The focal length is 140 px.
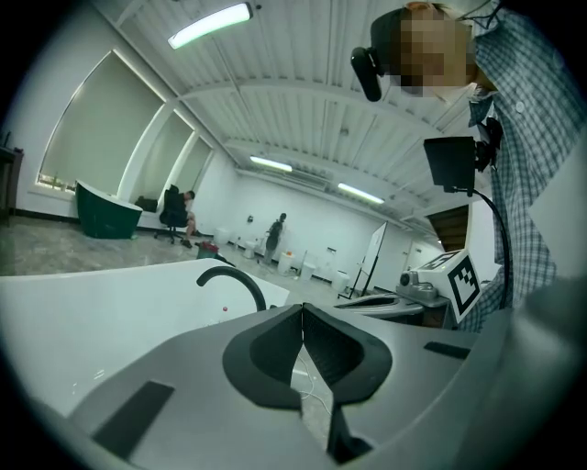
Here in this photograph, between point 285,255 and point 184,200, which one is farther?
point 285,255

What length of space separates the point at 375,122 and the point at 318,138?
1116mm

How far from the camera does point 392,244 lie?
4.187m

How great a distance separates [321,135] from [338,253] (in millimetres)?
3339

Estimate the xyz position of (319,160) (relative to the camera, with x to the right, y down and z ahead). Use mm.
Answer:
(526, -1686, 2942)

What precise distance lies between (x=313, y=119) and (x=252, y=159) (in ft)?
6.817

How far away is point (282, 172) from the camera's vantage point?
4114mm

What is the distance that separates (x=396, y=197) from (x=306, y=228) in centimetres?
266.5

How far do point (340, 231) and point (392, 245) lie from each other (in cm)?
191.1

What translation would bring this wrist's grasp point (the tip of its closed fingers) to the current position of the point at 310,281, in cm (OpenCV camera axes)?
(39.0, 132.6, 375.8)

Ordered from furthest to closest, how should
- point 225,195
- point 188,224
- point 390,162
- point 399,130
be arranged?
1. point 225,195
2. point 188,224
3. point 390,162
4. point 399,130

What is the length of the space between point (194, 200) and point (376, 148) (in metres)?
4.491

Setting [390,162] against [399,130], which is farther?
[390,162]

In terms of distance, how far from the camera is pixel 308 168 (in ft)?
11.787

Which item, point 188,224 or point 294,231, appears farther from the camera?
point 294,231

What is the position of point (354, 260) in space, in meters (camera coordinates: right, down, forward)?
(1.868, 0.862, 4.253)

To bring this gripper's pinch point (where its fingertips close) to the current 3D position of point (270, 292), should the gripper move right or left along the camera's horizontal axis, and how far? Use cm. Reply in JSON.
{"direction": "left", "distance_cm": 21.9}

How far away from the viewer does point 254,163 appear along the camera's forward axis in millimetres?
4285

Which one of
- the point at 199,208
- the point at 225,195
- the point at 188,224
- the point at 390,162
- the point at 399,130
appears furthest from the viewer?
the point at 225,195

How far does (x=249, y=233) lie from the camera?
456.4 cm

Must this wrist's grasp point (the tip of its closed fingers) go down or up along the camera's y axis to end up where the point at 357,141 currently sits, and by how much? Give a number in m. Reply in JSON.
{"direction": "up", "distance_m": 1.676}

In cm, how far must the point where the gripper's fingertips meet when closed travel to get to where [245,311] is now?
107.5

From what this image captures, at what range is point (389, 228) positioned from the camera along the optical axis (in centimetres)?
419.8

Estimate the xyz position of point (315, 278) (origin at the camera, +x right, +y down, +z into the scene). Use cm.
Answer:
(58.5, 143.6, 428.0)

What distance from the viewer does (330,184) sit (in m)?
3.926

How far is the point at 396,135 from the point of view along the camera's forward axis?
154.8 cm

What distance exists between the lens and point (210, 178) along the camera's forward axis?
3588mm
